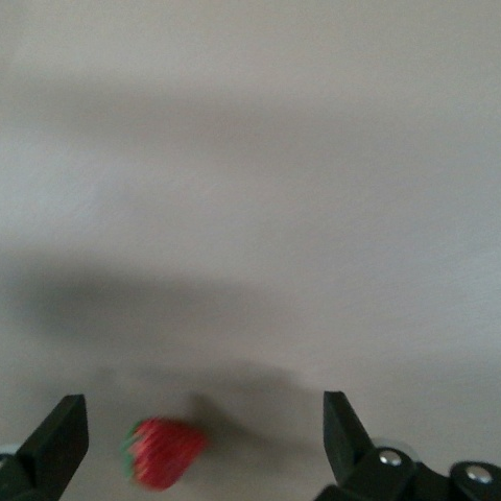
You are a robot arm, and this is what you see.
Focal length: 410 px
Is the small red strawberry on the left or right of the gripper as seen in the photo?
left
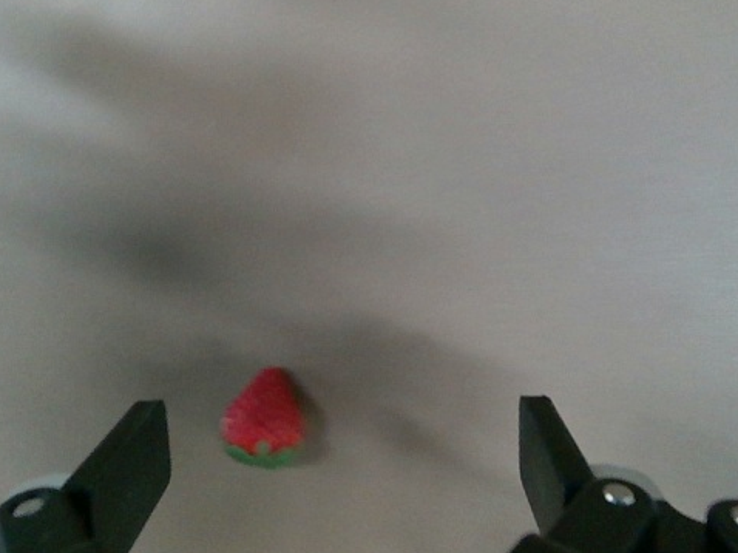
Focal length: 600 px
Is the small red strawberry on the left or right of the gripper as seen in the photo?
left
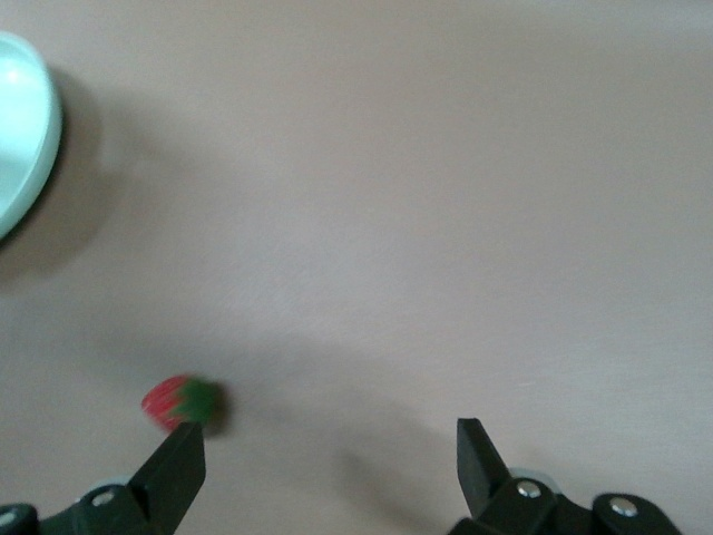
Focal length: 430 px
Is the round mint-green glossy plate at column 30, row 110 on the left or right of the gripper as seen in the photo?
left
